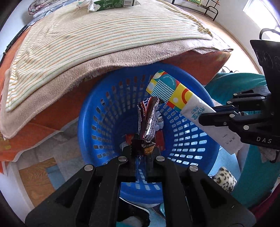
How far away from the viewer does the bed at pixel <98, 45> sit?
(1) 7.8 cm (2) 12.2 cm
Answer:
2
How much extra depth does the spot at <94, 155> have over the spot at <138, 196>?
(1) 1.7 cm (2) 2.8 cm
Answer:
2
How far does the camera sit from the spot at <226, 104>?
(1) 11.9 cm (2) 8.4 cm
Answer:
1
Tell me how far into the scene the spot at <210, 54> sits, measured from the camera.
(1) 33.9 cm (2) 20.8 cm (3) 55.3 cm (4) 90.1 cm
Answer:
2
